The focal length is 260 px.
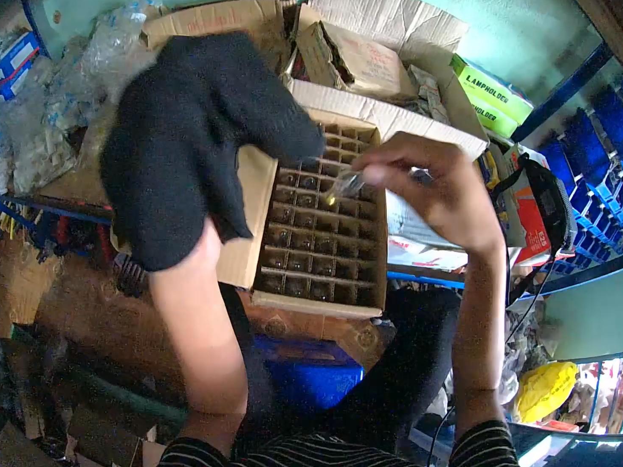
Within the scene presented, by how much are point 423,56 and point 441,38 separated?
0.068m

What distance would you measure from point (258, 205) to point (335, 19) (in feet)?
1.519

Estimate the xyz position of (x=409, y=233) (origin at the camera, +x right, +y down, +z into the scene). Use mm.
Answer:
(127, -1, 322)

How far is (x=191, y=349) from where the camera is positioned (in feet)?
0.602

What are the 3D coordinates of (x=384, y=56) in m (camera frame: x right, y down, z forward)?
(0.140, -0.333, 0.395)

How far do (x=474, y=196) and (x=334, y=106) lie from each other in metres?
0.241

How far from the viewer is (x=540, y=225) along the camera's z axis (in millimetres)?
379

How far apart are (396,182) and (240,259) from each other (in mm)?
155

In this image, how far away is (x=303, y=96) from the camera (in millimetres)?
334

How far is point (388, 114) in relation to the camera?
335mm

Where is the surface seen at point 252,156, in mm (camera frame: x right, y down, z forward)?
(-65, -86, 277)

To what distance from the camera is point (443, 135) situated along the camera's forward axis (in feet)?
1.131

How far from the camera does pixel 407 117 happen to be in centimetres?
33.4

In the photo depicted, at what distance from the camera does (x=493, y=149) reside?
485 millimetres

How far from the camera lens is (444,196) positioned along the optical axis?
0.610 feet

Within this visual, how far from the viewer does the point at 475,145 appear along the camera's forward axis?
1.151ft
